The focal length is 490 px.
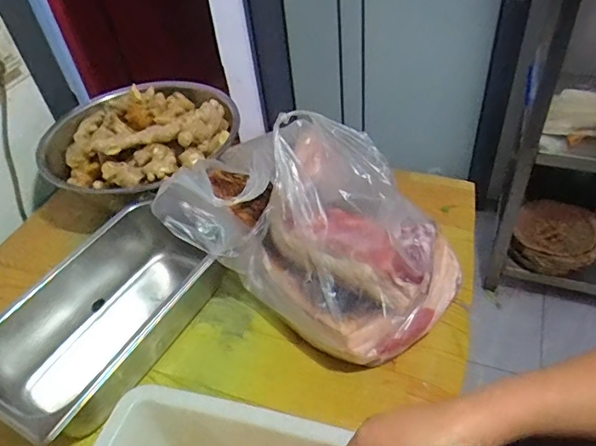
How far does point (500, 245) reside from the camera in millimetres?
1571

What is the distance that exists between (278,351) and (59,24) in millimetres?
2066

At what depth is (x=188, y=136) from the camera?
0.76 m

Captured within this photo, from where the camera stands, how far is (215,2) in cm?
162.6

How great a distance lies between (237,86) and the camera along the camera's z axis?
180.5cm

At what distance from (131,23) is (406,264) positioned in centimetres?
194.2

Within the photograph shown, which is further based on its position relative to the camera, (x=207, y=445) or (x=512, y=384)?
(x=207, y=445)

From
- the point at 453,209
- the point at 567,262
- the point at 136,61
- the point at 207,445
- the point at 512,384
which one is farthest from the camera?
the point at 136,61

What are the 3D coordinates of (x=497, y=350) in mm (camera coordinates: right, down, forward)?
(594, 380, 1439)

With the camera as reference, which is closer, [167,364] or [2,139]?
[167,364]

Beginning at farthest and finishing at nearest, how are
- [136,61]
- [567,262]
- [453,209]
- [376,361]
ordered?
[136,61] → [567,262] → [453,209] → [376,361]

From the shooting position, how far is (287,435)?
0.45 m

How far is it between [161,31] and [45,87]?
119.8 centimetres

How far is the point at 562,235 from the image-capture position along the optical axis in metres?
1.45

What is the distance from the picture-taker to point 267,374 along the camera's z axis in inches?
23.53

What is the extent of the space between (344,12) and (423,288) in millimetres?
1155

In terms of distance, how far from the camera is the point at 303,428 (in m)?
0.44

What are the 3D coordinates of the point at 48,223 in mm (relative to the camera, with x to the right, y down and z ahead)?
(-425, 2, 851)

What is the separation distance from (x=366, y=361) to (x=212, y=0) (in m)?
1.42

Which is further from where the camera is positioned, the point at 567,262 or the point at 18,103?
the point at 567,262

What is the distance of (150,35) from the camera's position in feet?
6.70

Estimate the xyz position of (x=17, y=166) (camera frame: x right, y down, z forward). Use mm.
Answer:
(-484, -98, 868)

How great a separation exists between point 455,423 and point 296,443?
0.587ft
